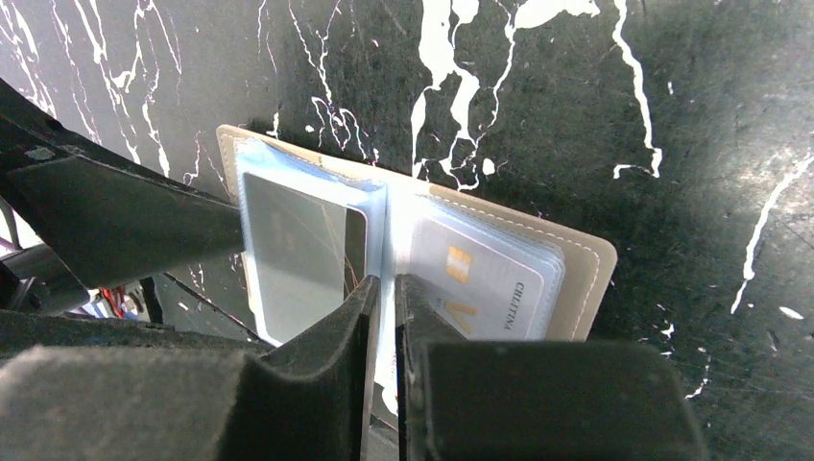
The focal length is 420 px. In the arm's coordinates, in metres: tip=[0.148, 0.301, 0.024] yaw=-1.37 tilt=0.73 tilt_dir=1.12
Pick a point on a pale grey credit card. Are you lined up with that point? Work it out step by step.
Pale grey credit card: at (484, 288)
Going straight down, the gripper lands at: (390, 280)
Offset right in the image ~ 0.037 m
Offset up in the image ~ 0.012 m
Image right, in the arm's axes = (cos(yaw), sin(yaw)) = (cos(-1.37), sin(-1.37)) = (0.199, -0.980)
Image up, in the arm's axes = (-sin(yaw), cos(yaw)) = (0.980, 0.199)
Move = offset right * image right + offset up * image up = 0.037 * (0.199, -0.980) + 0.012 * (0.980, 0.199) = (0.019, -0.034) m
New position = tip + move = (0.148, 0.301) + (0.019, -0.034) = (0.167, 0.267) m
Length of the move = sqrt(0.019**2 + (-0.034)**2) = 0.039 m
Lined up (within 0.02 m)? 0.039 >= 0.02, so no
